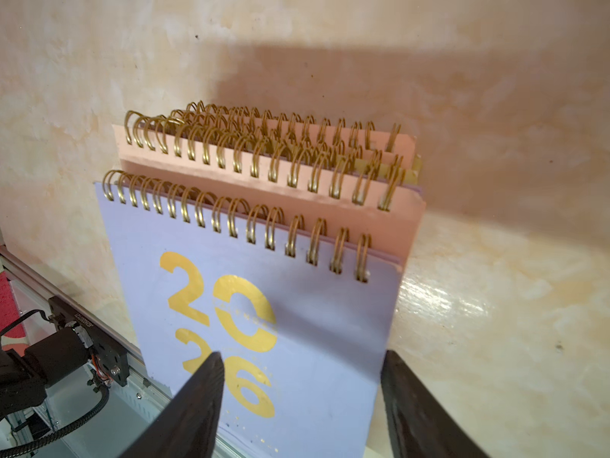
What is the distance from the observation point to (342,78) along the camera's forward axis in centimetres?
14.1

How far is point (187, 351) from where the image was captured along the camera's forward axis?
152 mm

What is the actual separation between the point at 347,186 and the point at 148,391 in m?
0.439

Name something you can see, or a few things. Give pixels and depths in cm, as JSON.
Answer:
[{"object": "lilac cover", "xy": [268, 308], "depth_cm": 11.2}]

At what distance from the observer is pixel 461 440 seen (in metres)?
0.063

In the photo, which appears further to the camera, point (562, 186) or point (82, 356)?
point (82, 356)

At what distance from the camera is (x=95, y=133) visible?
25.5 cm

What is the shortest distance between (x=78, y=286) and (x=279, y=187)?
44.4 cm

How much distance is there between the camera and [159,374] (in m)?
0.177

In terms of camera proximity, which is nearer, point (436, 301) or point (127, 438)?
point (436, 301)

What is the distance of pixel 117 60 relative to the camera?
211mm

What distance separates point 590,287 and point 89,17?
15.09 inches

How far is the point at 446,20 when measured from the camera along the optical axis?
0.379 ft

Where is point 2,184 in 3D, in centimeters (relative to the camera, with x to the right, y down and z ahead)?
(-49.2, -6.7, 40.2)

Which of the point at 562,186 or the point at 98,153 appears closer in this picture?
the point at 562,186

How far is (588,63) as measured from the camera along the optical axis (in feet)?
0.334

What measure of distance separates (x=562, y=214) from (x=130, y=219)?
0.204 metres

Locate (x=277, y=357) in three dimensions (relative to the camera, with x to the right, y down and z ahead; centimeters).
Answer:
(-1.3, 5.6, 12.1)
